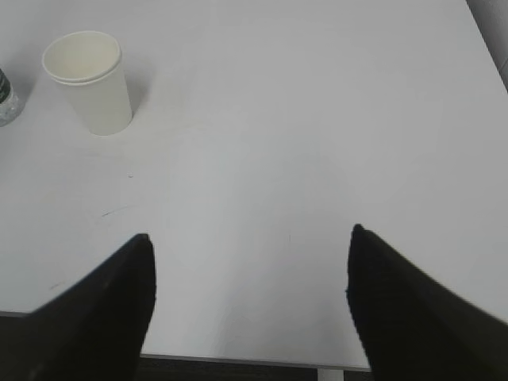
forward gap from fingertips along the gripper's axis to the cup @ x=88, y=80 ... 26 cm
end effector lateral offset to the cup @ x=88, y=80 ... Left 14 cm
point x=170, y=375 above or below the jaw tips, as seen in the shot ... Below
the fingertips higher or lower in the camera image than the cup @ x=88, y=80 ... Lower
